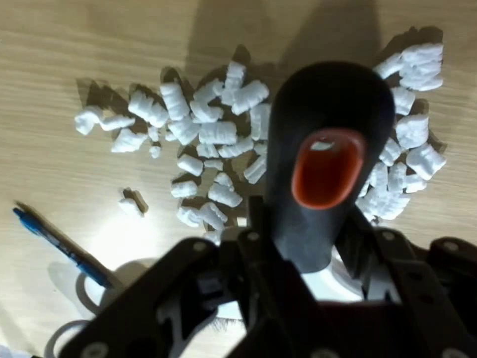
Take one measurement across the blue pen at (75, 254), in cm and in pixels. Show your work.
True size ≈ 13.0 cm
Endpoints: (14, 207), (111, 283)
Size in pixels = √((111 − 14)² + (283 − 207)²) = 123 px
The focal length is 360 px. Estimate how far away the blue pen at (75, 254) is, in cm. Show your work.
Depth = focal length × true size ÷ size in pixels = 360 × 13.0 ÷ 123 = 38.0 cm
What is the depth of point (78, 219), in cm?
36.9
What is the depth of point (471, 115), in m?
0.274
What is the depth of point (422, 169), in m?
0.298
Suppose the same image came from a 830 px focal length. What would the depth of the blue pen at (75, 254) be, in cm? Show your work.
Depth = focal length × true size ÷ size in pixels = 830 × 13.0 ÷ 123 = 87.7 cm
